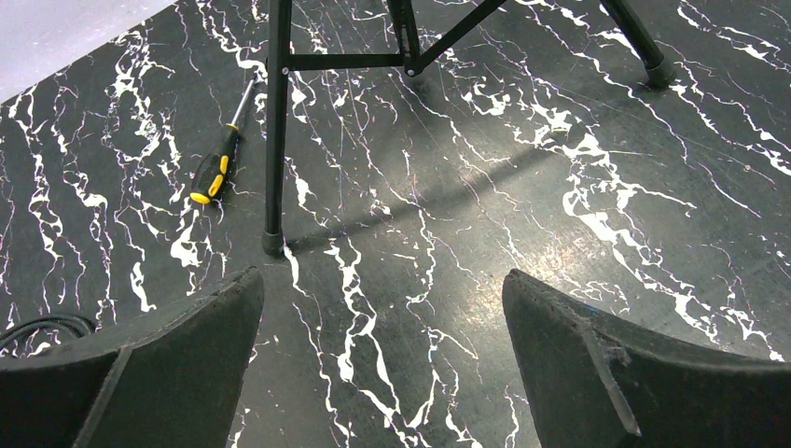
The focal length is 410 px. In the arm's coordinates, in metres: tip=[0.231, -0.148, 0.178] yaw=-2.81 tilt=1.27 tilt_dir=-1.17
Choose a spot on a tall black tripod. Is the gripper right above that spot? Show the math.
Tall black tripod: at (284, 63)
Where the gripper would land: (431, 333)
Error right in the image ≈ -0.072 m
Error up in the image ≈ 0.147 m
Image right, in the arm's axes = (cos(yaw), sin(yaw)) = (cos(-2.81), sin(-2.81)) = (-0.946, -0.326)
Image up, in the arm's axes = (-sin(yaw), cos(yaw)) = (0.326, -0.946)
Move = error right × image right + error up × image up = -0.072 × (-0.946, -0.326) + 0.147 × (0.326, -0.946) = (0.116, -0.116) m
Goal = tip + move = (0.231, -0.148) + (0.116, -0.116) = (0.347, -0.264) m
Length of the move = √(0.116² + (-0.116)²) = 0.164 m
Lined up (within 0.02 m)? 0.164 ≥ 0.02, so no
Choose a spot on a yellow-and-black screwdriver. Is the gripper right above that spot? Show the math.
Yellow-and-black screwdriver: at (210, 177)
Where the gripper would land: (431, 333)
Error right in the image ≈ -0.200 m
Error up in the image ≈ 0.143 m
Image right, in the arm's axes = (cos(yaw), sin(yaw)) = (cos(-2.81), sin(-2.81)) = (-0.946, -0.326)
Image up, in the arm's axes = (-sin(yaw), cos(yaw)) = (0.326, -0.946)
Move = error right × image right + error up × image up = -0.200 × (-0.946, -0.326) + 0.143 × (0.326, -0.946) = (0.236, -0.070) m
Goal = tip + move = (0.231, -0.148) + (0.236, -0.070) = (0.467, -0.218) m
Length of the move = √(0.236² + (-0.070)²) = 0.246 m
Lined up (within 0.02 m)? 0.246 ≥ 0.02, so no
